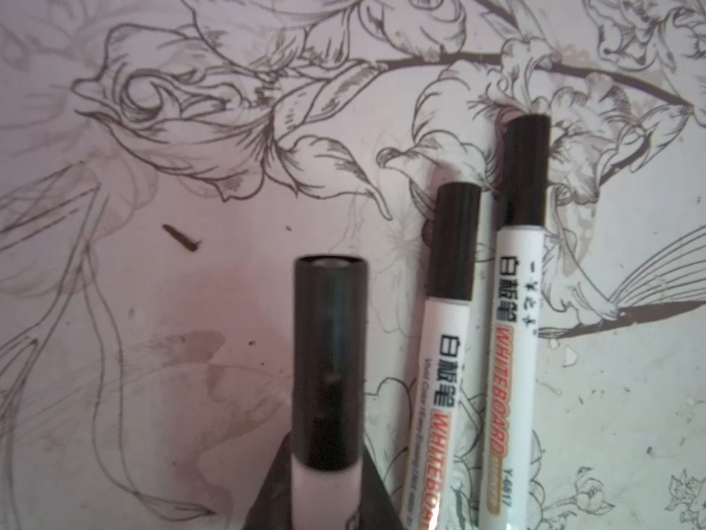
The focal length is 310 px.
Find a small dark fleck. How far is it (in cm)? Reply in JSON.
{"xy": [182, 237], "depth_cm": 8.9}
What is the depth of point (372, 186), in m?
0.102
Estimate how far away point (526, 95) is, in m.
0.114
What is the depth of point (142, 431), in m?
0.088
